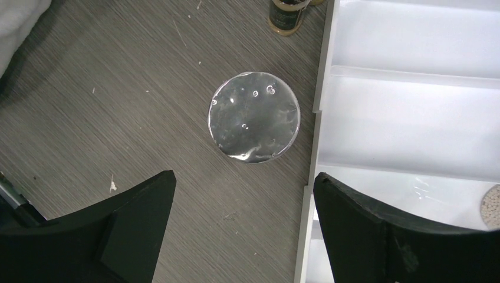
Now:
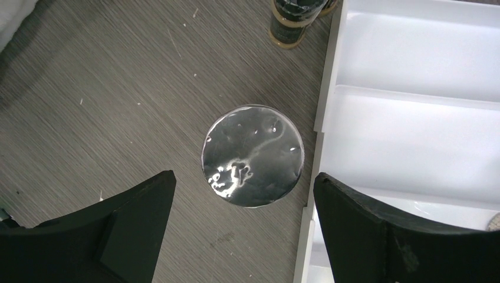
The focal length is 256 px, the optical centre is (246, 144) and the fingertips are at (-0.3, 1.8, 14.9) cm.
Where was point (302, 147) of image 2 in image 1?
[298, 109]
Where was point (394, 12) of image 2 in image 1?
out of view
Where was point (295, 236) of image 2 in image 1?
[297, 215]
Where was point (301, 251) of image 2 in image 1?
[303, 229]
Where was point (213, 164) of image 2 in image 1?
[219, 124]
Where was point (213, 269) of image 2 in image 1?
[220, 248]
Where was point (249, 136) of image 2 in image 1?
[250, 98]
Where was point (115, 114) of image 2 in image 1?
[125, 101]
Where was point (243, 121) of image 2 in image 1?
[245, 85]
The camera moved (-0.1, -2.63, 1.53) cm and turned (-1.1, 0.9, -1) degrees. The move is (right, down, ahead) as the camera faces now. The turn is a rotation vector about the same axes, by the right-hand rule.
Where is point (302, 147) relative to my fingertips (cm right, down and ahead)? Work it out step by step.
Match in image 1: (298, 109)
Lens distortion: small
Corrected for the turn = (298, 109) rotated by (1.1, -0.9, 1) degrees = (295, 105)
Parallax in y = 105 - 147 = -42 px
Pixels from centre = 105 - 144 = -39 px
Depth = (focal length * move down - pixels from centre * move ahead) / parallax = (256 * (-2.63) - (-39) * 1.53) / (-42) = (-673.28 - (-59.67)) / (-42) = -613.61 / (-42) = 14.6 cm
Right of the camera = (x - centre x) * depth / focal length = (302 - 246) * 14.6 / 256 = 3.2 cm
Down from the camera = (y - centre y) * depth / focal length = (147 - 144) * 14.6 / 256 = 0.2 cm
From the fingertips = (right, down, depth) - fingertips = (3.2, 0.2, 14.6) - (-0.3, 1.8, 14.9) = (3.5, -1.6, -0.3) cm
Between the fingers? maybe
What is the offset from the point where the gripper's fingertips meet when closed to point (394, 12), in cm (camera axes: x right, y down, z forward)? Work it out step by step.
Match in image 1: out of view, so can't triangulate
Estimated depth ≈ 25.4 cm
Right of the camera ≈ 14.8 cm
Down from the camera ≈ -13.3 cm
From the fingertips = (right, down, depth) - fingertips = (14.8, -13.3, 25.4) - (-0.3, 1.8, 14.9) = (15.1, -15.1, 10.5) cm
Between the fingers? no
